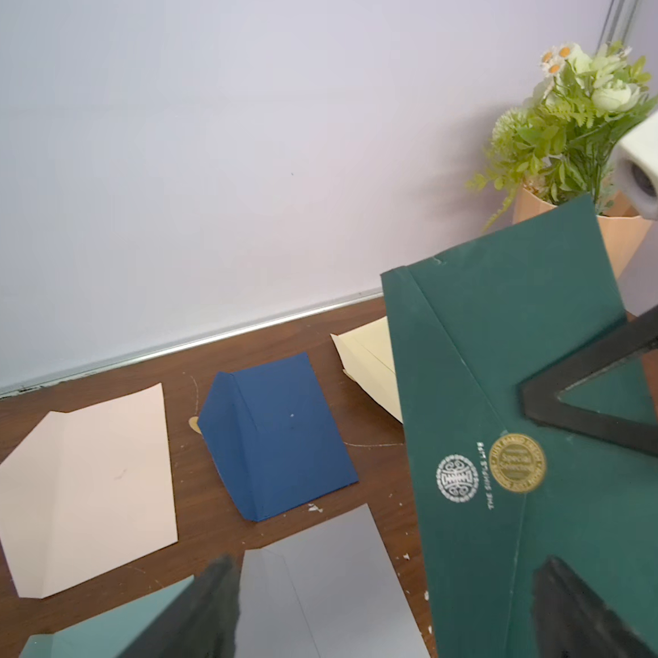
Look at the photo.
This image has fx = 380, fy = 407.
Treating the image as a 2D array with row 0 at the bottom, is the gold seal in a lower-numbered row than the green envelope seen at (504, 302)?
yes
Which direction, right or left, in the image should the white envelope seen at (81, 489) be carried to place it onto the gold seal?
right
Suppose someone mistakenly exchanged the positions of the gold seal and the white envelope seen at (81, 489). Would the white envelope seen at (81, 489) end up on the right or left of the gold seal from this camera's view?
right
If a cloth were dragged sideways across the view toward the left, which would be the final one it met, the green envelope seen at (504, 302) or the blue envelope seen at (266, 425)?
the blue envelope
If a claw at its widest opening fit the gold seal with no room to spare, could it pick up the blue envelope seen at (266, 425)?
no
Which way should the camera pan to push the green envelope seen at (504, 302) further from the centre of the view, left or right?
left
